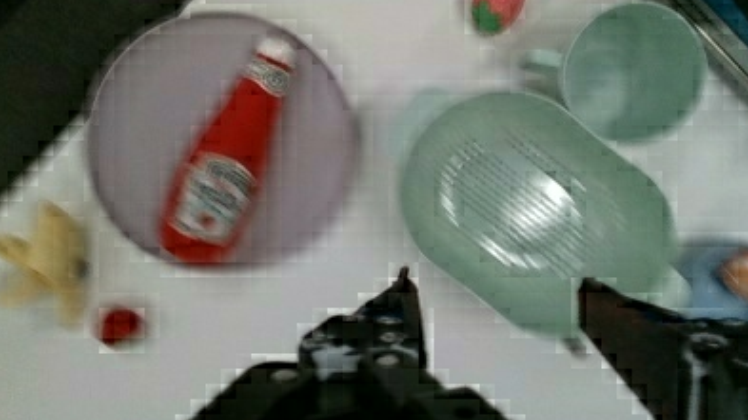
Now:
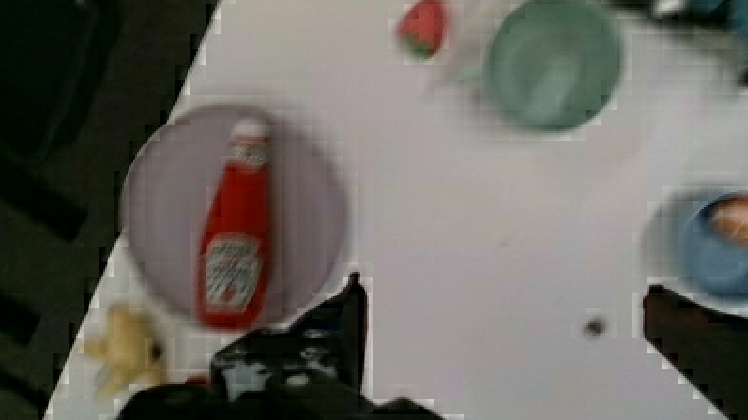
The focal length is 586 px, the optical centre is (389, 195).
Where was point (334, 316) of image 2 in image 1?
on the gripper
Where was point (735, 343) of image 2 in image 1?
on the gripper
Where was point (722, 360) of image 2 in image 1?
on the gripper
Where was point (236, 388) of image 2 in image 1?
on the gripper
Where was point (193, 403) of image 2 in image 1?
on the gripper
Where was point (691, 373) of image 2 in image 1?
on the gripper
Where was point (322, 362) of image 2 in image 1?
on the gripper
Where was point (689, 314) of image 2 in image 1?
on the gripper
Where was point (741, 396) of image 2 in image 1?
on the gripper
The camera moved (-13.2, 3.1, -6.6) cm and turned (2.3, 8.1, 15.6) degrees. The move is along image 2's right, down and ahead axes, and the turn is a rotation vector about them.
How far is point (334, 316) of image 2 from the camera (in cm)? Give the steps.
Same point in image 1: it moves with the camera, so can't triangulate
Estimated depth ≈ 13.2 cm
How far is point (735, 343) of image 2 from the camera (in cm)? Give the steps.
Same point in image 1: it moves with the camera, so can't triangulate
Estimated depth ≈ 12.9 cm
